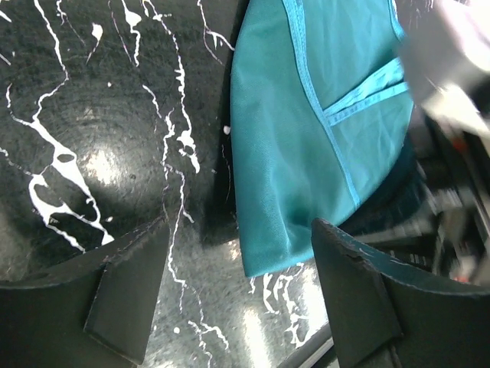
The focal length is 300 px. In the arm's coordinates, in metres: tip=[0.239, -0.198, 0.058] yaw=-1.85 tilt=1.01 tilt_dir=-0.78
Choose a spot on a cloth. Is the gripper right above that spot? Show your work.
Cloth: at (320, 107)
Going straight down, the gripper lands at: (193, 214)
Offset right in the image ≈ 0.111 m
Offset up in the image ≈ 0.083 m
Image right, in the arm's axes = (cos(yaw), sin(yaw)) = (cos(-1.85), sin(-1.85)) = (-0.276, -0.961)
Image up, in the arm's axes = (-sin(yaw), cos(yaw)) = (0.961, -0.276)
Move = offset right · image right + offset up · image up = 0.111 · (-0.276, -0.961) + 0.083 · (0.961, -0.276) = (0.049, -0.130) m
New position = tip + move = (0.239, -0.198) + (0.049, -0.130) = (0.288, -0.328) m
Distance to move = √(0.049² + (-0.130)²) = 0.139 m
Lined up (within 0.02 m)? 0.139 ≥ 0.02, so no
